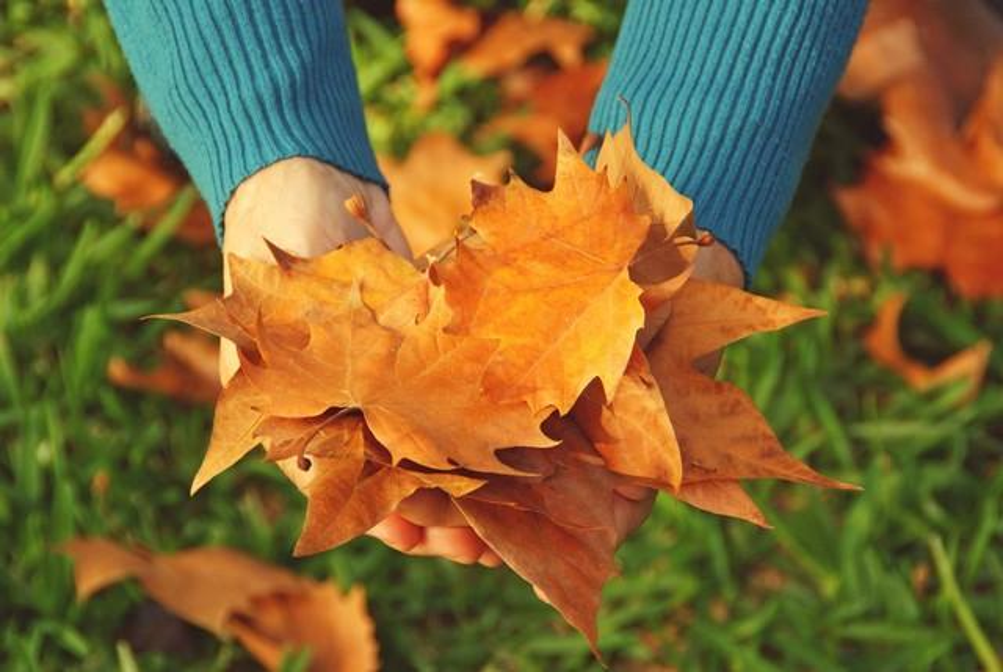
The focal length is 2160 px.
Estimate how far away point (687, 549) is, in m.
1.03
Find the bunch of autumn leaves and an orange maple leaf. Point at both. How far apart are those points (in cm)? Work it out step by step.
Bunch of autumn leaves: pixel (503, 375), depth ≈ 79.7 cm
Orange maple leaf: pixel (552, 279), depth ≈ 80.3 cm
Gap across the image ≈ 4.0 cm
Depth gap = 80.3 - 79.7 = 0.6 cm
Straight-line distance = sqrt(gap across the image^2 + depth gap^2) = sqrt(4.0^2 + 0.6^2) = 4.0 cm
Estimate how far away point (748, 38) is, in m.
0.93
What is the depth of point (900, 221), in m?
1.19
